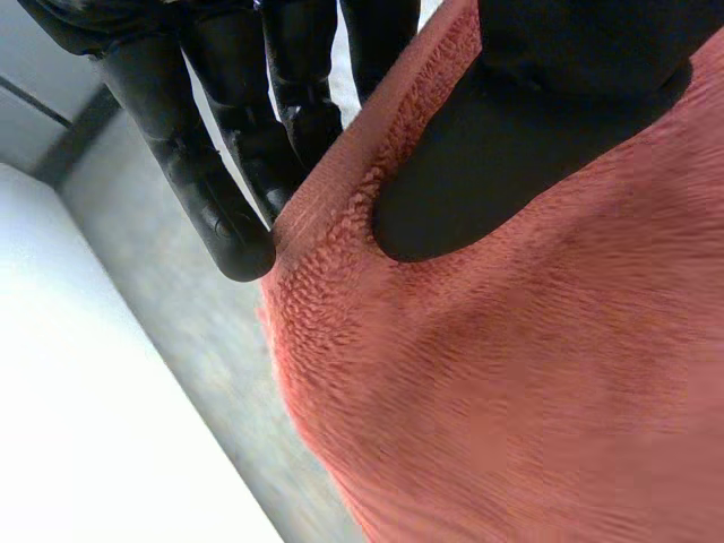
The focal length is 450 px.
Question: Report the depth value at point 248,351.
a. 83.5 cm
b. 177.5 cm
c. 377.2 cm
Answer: a. 83.5 cm

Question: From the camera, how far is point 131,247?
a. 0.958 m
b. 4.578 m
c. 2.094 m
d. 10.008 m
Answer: a. 0.958 m

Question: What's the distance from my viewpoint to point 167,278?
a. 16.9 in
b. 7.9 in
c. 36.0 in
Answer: c. 36.0 in

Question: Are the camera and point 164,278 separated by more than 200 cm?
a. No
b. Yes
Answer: a. No

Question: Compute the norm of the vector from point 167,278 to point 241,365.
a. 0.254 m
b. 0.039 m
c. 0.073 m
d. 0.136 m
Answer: a. 0.254 m

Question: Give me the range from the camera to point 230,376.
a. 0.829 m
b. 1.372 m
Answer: a. 0.829 m

